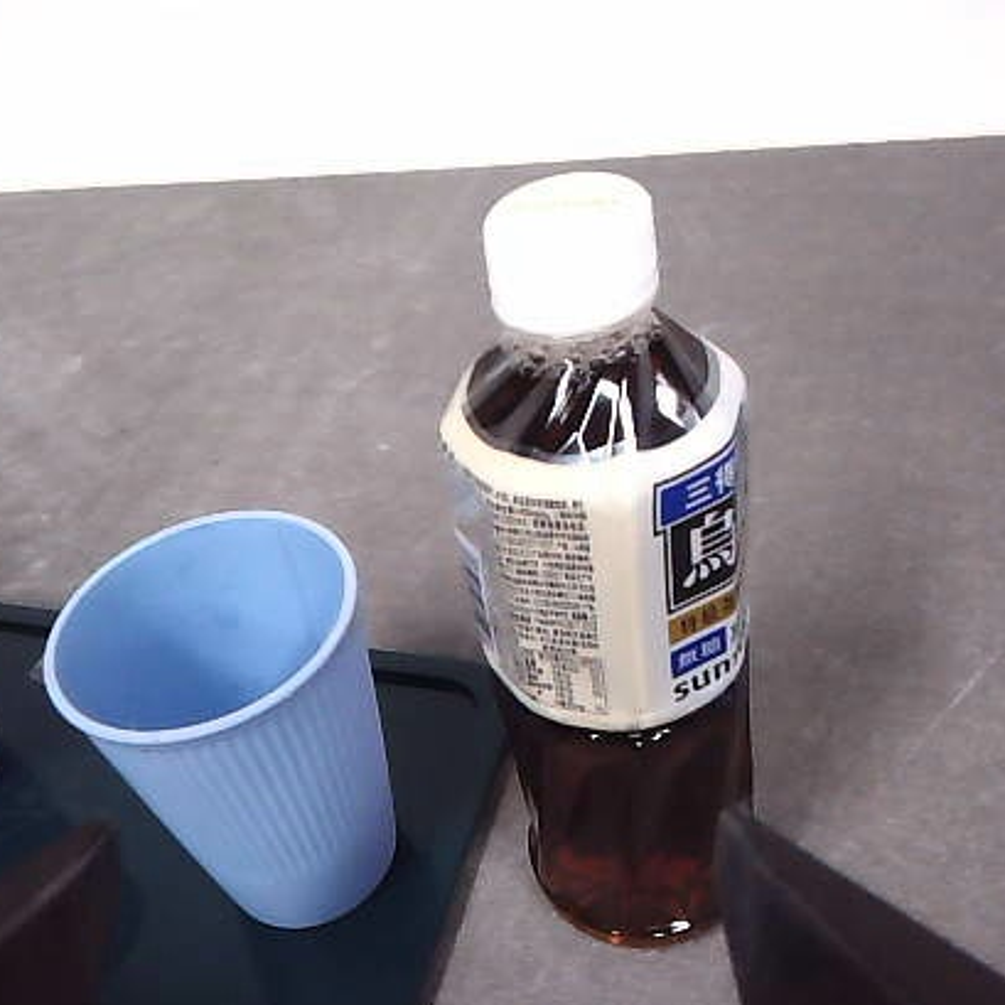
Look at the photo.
What's the z-distance of the dark tea bottle from the camera? A rough figure will do. Say it as you would aloud. Twenty-one centimetres
I'd like to know the width of the dark tea bottle. A rough figure will do. Say it as you would aloud. Six centimetres
